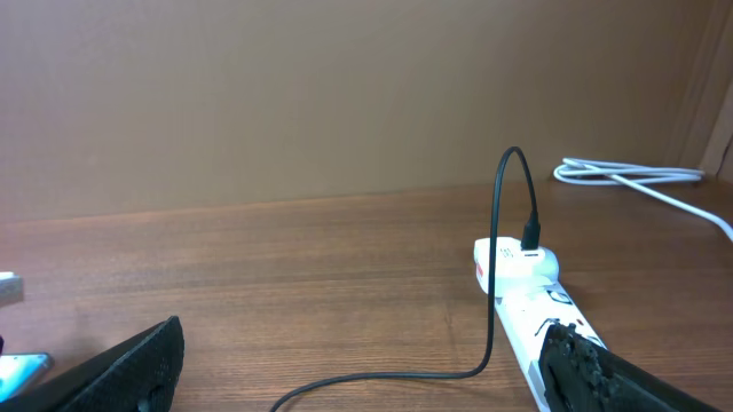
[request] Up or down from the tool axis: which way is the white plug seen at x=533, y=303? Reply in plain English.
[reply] It's down in the gripper's frame.
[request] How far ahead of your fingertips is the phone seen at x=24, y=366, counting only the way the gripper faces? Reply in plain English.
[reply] Around 15.6 centimetres to go.
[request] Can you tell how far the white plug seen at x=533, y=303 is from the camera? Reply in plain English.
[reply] 32.6 centimetres or so.
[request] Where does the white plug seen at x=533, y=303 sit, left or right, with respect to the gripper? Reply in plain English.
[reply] right
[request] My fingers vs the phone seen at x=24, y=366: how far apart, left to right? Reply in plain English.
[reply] Best guess: 29.1 centimetres to the left.
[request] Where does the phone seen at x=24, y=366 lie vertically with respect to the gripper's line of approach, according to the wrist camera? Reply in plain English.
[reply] That's 18.6 centimetres down, gripper frame.
